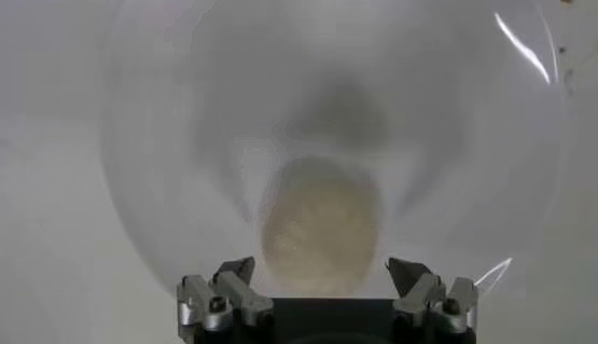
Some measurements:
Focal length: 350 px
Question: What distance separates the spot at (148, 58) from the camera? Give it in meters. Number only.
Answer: 0.237

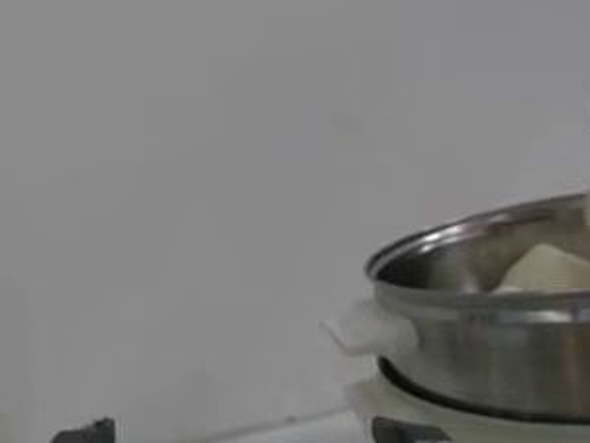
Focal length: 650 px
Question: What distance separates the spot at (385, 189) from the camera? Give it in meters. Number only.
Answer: 0.745

